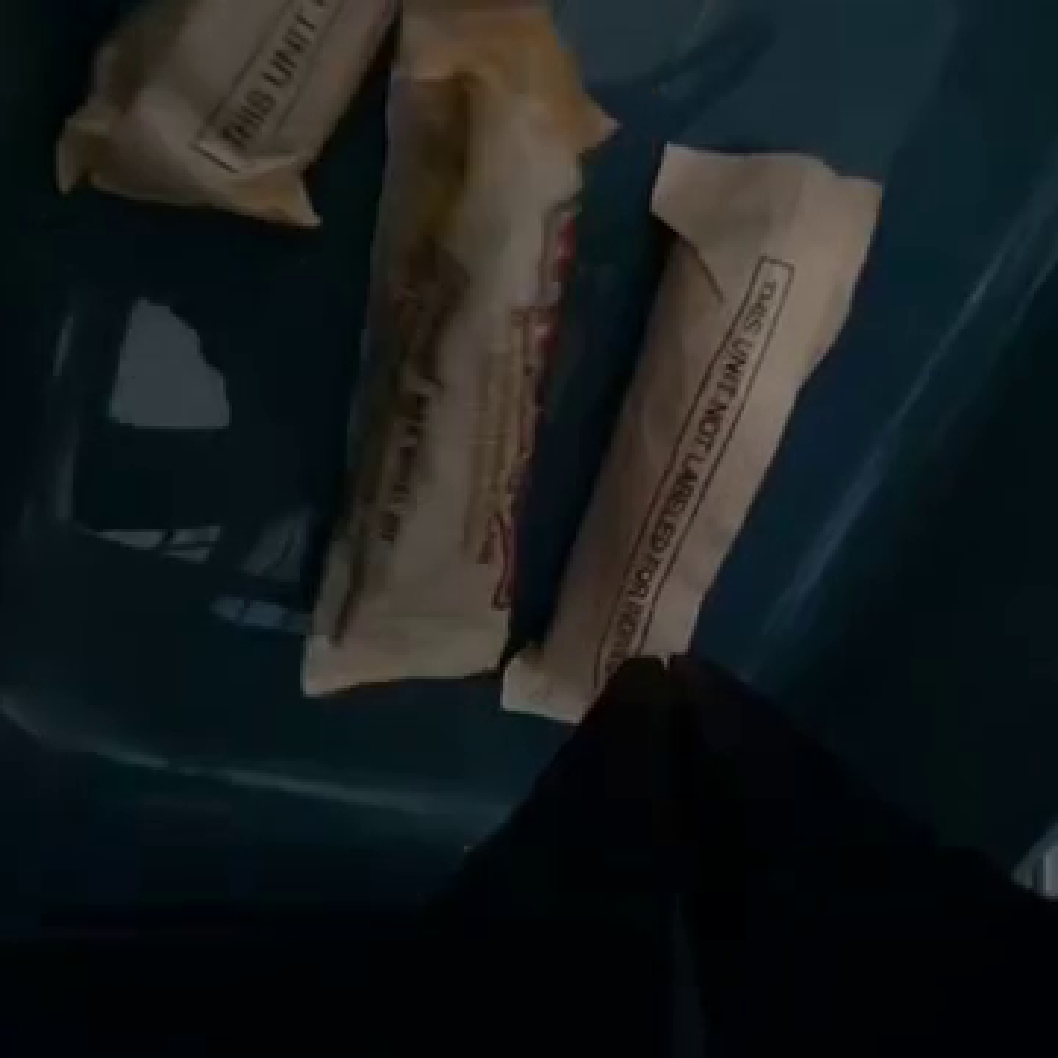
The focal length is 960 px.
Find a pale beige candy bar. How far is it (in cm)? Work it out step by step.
Position in the image: (227, 74)
Edges: (95, 74), (342, 113)
Span in the image = sqrt((342 - 95)^2 + (113 - 74)^2) = 250 px
Actual span ≈ 2.1 cm
Depth = focal length * actual span / span in the image = 960 * 2.1 / 250 = 8.1 cm
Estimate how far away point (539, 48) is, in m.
0.087
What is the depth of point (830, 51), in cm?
10.8
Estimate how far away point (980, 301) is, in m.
0.129
